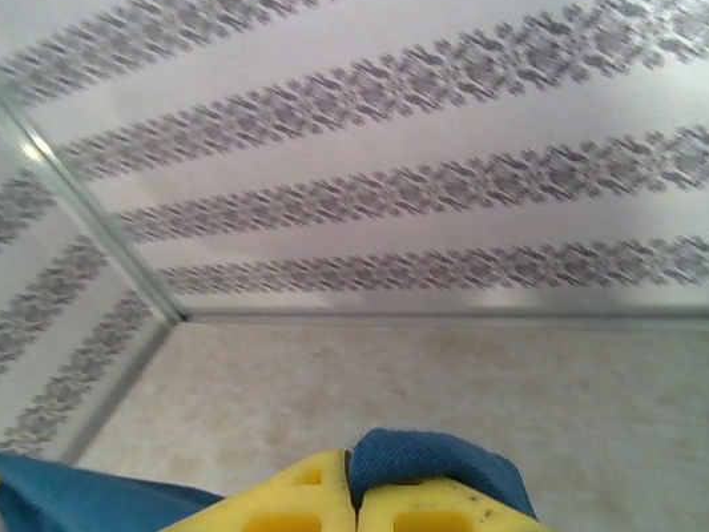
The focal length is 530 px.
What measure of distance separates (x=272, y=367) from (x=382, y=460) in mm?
761

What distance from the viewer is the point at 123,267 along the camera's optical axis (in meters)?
0.959

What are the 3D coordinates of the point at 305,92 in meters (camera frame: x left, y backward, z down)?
(0.057, -0.607, -0.199)

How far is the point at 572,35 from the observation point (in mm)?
468

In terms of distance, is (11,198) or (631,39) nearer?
(631,39)

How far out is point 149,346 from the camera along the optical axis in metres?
0.983

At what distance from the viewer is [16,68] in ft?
2.437

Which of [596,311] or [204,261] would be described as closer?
[596,311]

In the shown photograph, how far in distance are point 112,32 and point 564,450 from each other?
2.335ft

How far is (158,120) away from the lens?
28.26 inches

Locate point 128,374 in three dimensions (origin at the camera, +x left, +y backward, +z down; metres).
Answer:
(0.410, -0.939, 0.197)

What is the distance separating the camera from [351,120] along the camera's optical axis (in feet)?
2.004

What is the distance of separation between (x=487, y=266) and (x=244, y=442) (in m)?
0.411

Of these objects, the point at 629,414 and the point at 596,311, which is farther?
the point at 596,311

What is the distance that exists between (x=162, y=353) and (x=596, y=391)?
2.387 ft

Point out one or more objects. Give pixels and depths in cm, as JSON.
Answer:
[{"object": "t-shirt", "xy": [428, 458], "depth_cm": 7.7}]

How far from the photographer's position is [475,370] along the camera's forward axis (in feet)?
2.178

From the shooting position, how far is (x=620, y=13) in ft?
1.458
